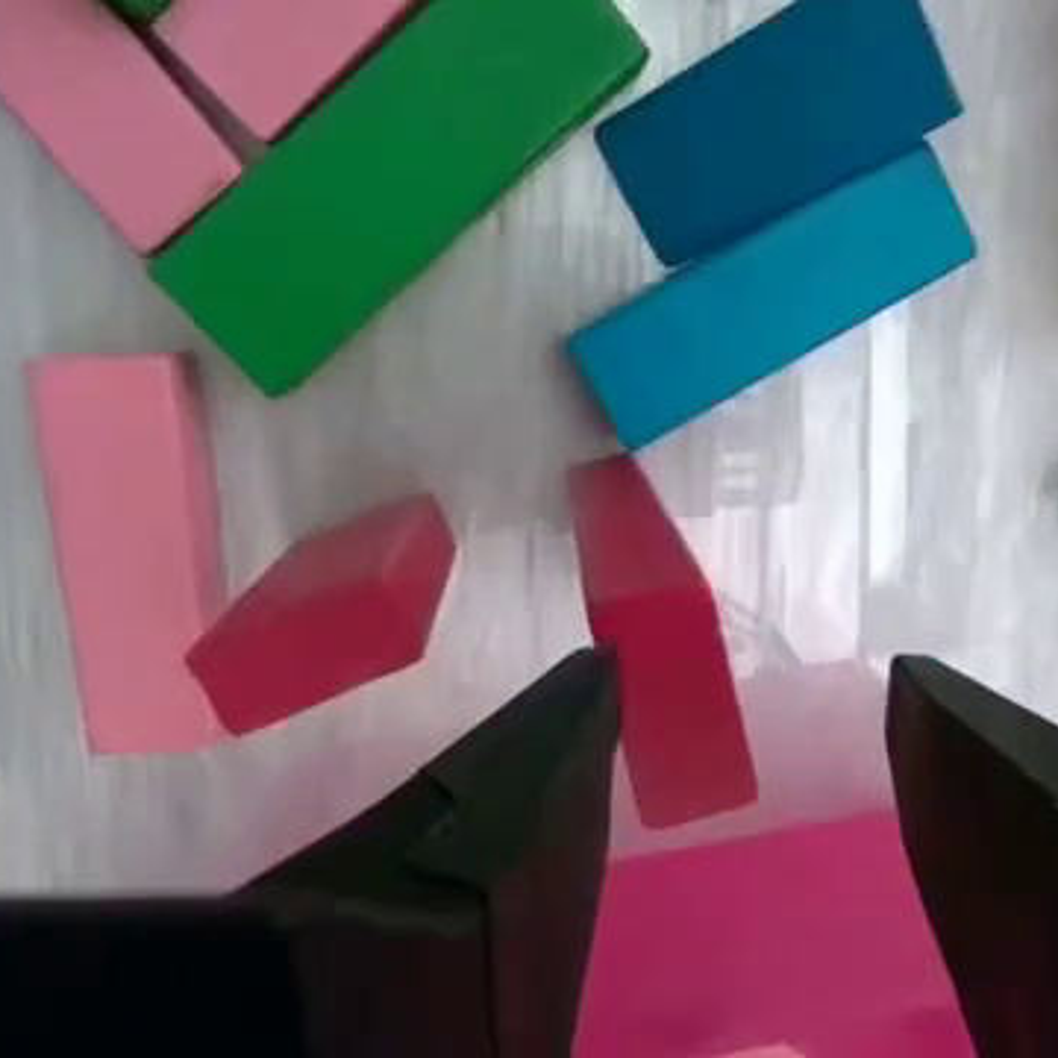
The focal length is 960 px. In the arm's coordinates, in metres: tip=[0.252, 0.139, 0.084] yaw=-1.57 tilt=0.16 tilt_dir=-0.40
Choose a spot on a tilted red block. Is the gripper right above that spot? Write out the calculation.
Tilted red block: at (318, 621)
Where the gripper would land: (689, 522)
Gap right in the image ≈ -0.057 m
Gap up in the image ≈ 0.001 m
Image right, in the arm's axes = (cos(yaw), sin(yaw)) = (cos(-1.57), sin(-1.57)) = (0.001, -1.000)
Image up, in the arm's axes = (-sin(yaw), cos(yaw)) = (1.000, 0.001)
Move = gap right × image right + gap up × image up = -0.057 × (0.001, -1.000) + 0.001 × (1.000, 0.001) = (0.001, 0.057) m
Target = tip + move = (0.252, 0.139) + (0.001, 0.057) = (0.253, 0.196) m
Length of the move = √(0.001² + 0.057²) = 0.057 m
Lined up (within 0.02 m)? 0.057 ≥ 0.02, so no
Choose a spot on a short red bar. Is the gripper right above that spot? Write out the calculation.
Short red bar: at (659, 674)
Where the gripper would land: (689, 522)
Gap right in the image ≈ -0.011 m
Gap up in the image ≈ 0.001 m
Image right, in the arm's axes = (cos(yaw), sin(yaw)) = (cos(-1.57), sin(-1.57)) = (0.001, -1.000)
Image up, in the arm's axes = (-sin(yaw), cos(yaw)) = (1.000, 0.001)
Move = gap right × image right + gap up × image up = -0.011 × (0.001, -1.000) + 0.001 × (1.000, 0.001) = (0.001, 0.011) m
Target = tip + move = (0.252, 0.139) + (0.001, 0.011) = (0.253, 0.150) m
Length of the move = √(0.001² + 0.011²) = 0.011 m
Lined up (within 0.02 m)? 0.011 < 0.02, so yes
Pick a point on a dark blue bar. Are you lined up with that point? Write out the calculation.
Dark blue bar: at (768, 121)
Where the gripper would land: (689, 522)
Gap right in the image ≈ 0.013 m
Gap up in the image ≈ 0.077 m
Image right, in the arm's axes = (cos(yaw), sin(yaw)) = (cos(-1.57), sin(-1.57)) = (0.001, -1.000)
Image up, in the arm's axes = (-sin(yaw), cos(yaw)) = (1.000, 0.001)
Move = gap right × image right + gap up × image up = 0.013 × (0.001, -1.000) + 0.077 × (1.000, 0.001) = (0.077, -0.013) m
Target = tip + move = (0.252, 0.139) + (0.077, -0.013) = (0.329, 0.126) m
Length of the move = √(0.077² + (-0.013)²) = 0.078 m
Lined up (within 0.02 m)? 0.078 ≥ 0.02, so no
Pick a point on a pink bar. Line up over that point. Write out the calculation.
Pink bar: at (121, 545)
Where the gripper would land: (689, 522)
Gap right in the image ≈ -0.106 m
Gap up in the image ≈ 0.002 m
Image right, in the arm's axes = (cos(yaw), sin(yaw)) = (cos(-1.57), sin(-1.57)) = (0.001, -1.000)
Image up, in the arm's axes = (-sin(yaw), cos(yaw)) = (1.000, 0.001)
Move = gap right × image right + gap up × image up = -0.106 × (0.001, -1.000) + 0.002 × (1.000, 0.001) = (0.002, 0.106) m
Target = tip + move = (0.252, 0.139) + (0.002, 0.106) = (0.254, 0.245) m
Length of the move = √(0.002² + 0.106²) = 0.106 m
Lined up before moving (within 0.02 m)? 0.106 ≥ 0.02, so no
